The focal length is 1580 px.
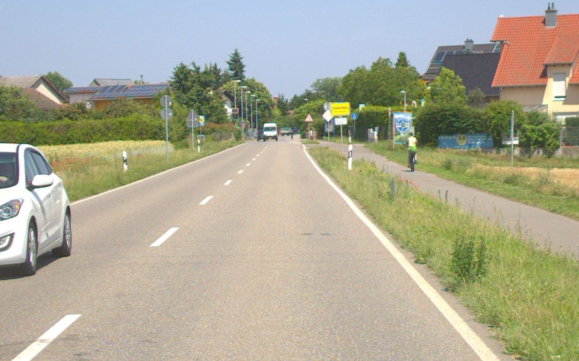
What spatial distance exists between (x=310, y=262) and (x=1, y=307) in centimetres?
518

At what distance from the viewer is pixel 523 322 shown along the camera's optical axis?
38.3ft

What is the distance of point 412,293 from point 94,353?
182 inches

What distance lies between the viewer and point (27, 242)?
17.2m

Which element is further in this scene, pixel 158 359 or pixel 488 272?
pixel 488 272

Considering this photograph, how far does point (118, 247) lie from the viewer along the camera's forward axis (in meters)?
20.8

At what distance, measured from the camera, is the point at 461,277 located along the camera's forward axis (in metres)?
15.7

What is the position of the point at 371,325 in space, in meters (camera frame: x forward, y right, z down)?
(12.42, 0.65, 1.13)

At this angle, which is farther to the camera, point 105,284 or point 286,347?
point 105,284

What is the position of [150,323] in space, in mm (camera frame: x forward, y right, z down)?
(12461, -1091, 1116)

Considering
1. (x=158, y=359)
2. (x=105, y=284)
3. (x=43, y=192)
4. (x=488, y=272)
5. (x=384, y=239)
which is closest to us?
(x=158, y=359)

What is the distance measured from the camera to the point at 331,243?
2134cm

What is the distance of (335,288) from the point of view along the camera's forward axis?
49.9ft

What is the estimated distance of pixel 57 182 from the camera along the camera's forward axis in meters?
18.3

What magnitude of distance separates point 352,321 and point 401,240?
9097 mm

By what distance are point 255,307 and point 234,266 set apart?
152 inches

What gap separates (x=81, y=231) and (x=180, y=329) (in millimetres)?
7908

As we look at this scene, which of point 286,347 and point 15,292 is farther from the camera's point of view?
point 15,292

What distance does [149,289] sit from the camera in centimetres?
1509

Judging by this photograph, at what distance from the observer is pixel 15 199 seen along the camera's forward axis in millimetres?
17460

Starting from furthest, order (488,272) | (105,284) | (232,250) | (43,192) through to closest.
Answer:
(232,250) > (43,192) > (105,284) > (488,272)

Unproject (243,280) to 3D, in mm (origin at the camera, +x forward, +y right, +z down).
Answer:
(16057, -470, 1002)

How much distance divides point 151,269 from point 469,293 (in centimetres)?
428
